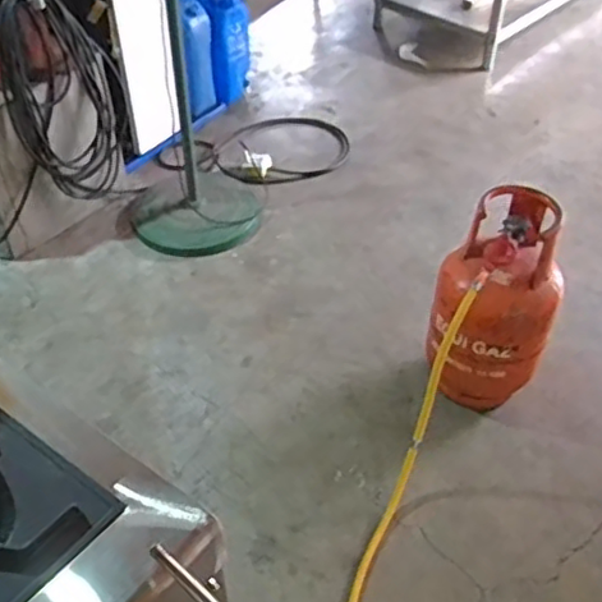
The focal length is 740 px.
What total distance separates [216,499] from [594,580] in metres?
0.88

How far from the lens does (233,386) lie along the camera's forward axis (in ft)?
6.50

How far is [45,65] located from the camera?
7.177 feet

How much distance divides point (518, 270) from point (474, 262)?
3.82 inches

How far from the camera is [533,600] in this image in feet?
5.08

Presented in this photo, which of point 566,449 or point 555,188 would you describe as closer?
point 566,449

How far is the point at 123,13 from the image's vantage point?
7.832 feet

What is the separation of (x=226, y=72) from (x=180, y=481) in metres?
1.67

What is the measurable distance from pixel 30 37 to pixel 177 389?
3.511 feet

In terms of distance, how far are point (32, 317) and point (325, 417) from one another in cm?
92.8

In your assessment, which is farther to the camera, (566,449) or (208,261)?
(208,261)

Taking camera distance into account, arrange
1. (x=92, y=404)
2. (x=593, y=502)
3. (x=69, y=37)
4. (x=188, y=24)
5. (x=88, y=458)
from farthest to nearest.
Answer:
(x=188, y=24), (x=69, y=37), (x=92, y=404), (x=593, y=502), (x=88, y=458)

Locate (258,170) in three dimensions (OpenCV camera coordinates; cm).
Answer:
(-14.9, -44.9, 263.2)

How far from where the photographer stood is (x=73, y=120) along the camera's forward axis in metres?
2.33

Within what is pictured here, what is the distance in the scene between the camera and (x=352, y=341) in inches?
83.89

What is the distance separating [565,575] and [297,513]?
0.61m

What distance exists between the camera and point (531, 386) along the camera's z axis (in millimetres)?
1923

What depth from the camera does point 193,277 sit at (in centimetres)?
231.1

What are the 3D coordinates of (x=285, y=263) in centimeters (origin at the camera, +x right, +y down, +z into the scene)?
(-5.0, -11.4, 237.7)

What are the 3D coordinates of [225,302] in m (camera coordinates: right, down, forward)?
(-0.230, 0.008, 2.242)

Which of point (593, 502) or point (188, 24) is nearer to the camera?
point (593, 502)

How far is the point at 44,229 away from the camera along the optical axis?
7.727 feet

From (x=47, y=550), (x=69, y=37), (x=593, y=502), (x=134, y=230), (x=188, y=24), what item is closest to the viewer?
(x=47, y=550)
